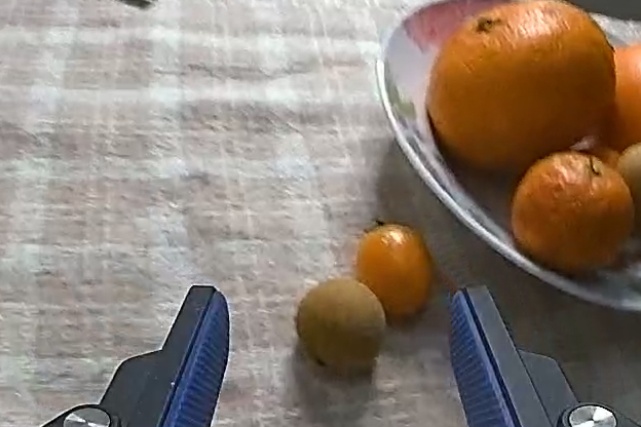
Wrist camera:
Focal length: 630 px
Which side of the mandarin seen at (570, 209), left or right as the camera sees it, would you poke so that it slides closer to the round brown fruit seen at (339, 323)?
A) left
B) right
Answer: B) right
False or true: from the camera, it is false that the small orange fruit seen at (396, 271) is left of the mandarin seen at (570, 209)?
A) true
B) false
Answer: B) false
